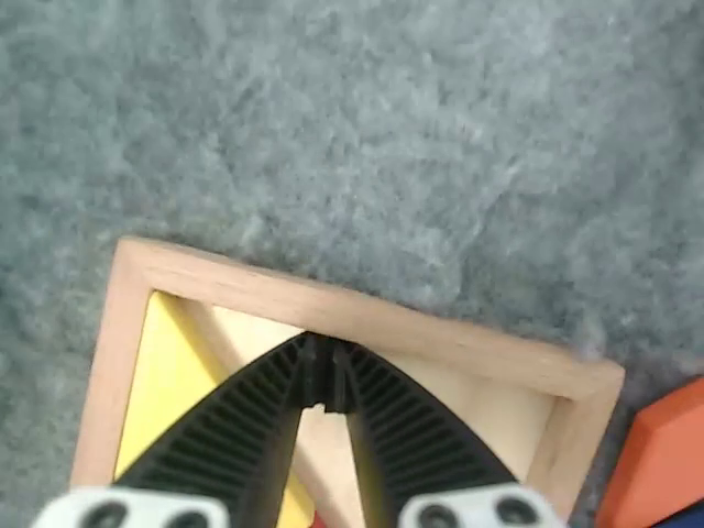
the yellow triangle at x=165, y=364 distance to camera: 0.126 m
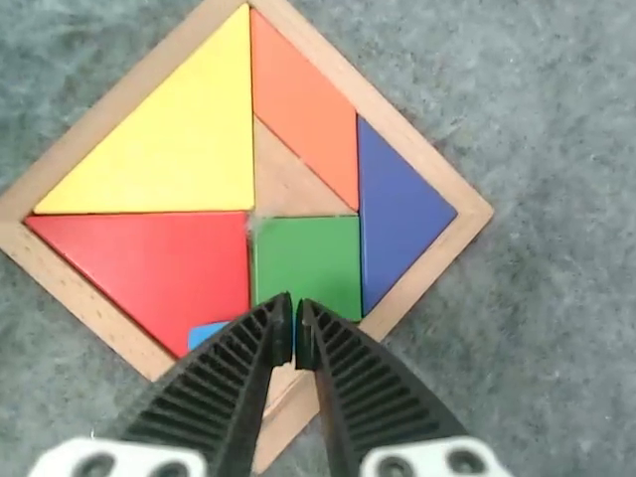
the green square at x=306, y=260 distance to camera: 0.159 m
